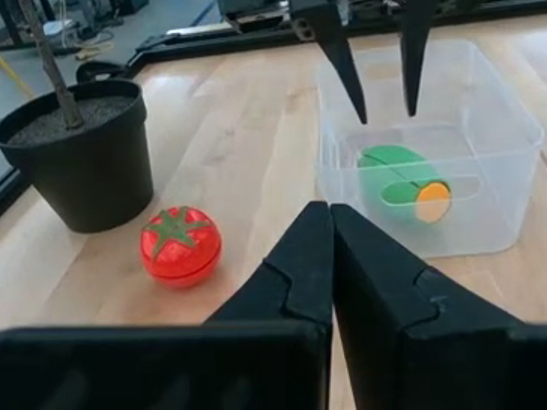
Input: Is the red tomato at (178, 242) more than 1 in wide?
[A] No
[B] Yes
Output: B
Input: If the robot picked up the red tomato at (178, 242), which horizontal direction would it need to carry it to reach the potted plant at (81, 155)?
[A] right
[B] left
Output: B
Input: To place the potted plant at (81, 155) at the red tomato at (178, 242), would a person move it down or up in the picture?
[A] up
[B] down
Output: B
